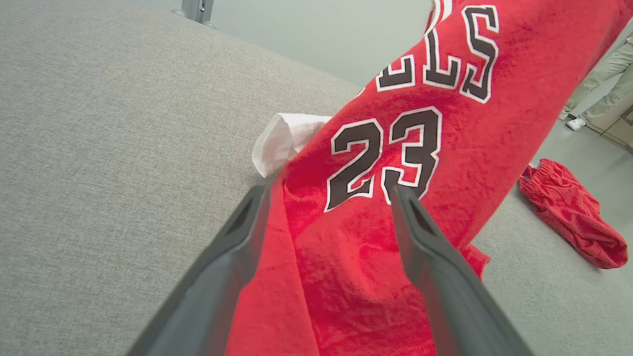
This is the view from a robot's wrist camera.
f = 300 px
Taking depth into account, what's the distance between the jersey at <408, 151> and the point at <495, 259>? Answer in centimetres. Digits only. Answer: 19.5
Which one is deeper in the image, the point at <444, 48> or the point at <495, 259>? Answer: point at <495, 259>
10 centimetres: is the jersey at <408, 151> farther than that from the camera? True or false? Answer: true
